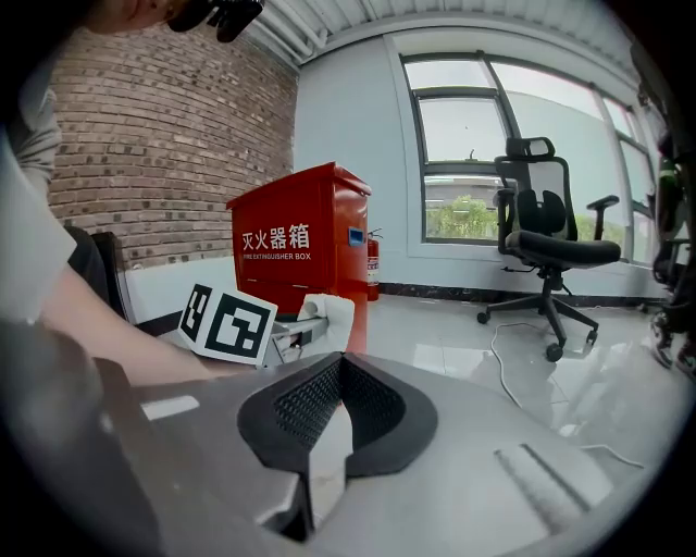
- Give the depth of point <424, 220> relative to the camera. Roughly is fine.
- 131 cm.
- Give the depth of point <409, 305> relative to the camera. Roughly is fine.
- 101 cm.
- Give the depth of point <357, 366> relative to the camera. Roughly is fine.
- 9 cm.
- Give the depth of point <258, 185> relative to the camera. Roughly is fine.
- 113 cm.
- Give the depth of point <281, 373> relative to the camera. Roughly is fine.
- 8 cm.
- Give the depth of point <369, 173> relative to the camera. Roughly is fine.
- 116 cm.
